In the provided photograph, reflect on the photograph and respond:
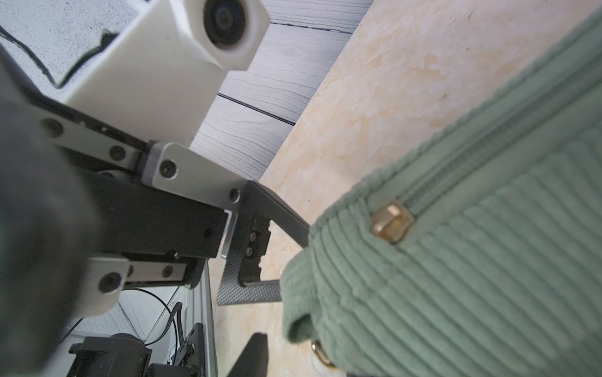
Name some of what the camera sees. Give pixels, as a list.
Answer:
- gold ring (322, 355)

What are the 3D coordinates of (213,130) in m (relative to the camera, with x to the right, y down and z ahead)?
(-0.184, -0.113, 0.521)

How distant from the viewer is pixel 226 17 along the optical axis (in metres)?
0.100

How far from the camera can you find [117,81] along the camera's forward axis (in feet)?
0.299

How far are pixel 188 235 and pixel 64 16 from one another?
505 mm

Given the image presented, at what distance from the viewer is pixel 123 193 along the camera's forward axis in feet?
0.307

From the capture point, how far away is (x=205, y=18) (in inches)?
3.73

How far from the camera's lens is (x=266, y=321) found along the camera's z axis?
285mm

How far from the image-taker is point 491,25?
238mm

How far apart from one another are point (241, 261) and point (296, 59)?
486 millimetres

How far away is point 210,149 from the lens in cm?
53.1

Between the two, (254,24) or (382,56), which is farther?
(382,56)

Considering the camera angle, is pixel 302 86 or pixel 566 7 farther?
pixel 302 86

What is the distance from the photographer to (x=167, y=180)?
102 millimetres

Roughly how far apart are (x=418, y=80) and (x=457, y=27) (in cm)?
6.4

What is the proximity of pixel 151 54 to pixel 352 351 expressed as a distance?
0.116 metres

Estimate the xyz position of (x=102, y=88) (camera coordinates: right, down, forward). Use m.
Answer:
(-0.070, -0.033, 0.089)

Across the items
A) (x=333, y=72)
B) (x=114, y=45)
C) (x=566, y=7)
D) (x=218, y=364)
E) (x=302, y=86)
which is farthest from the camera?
(x=302, y=86)
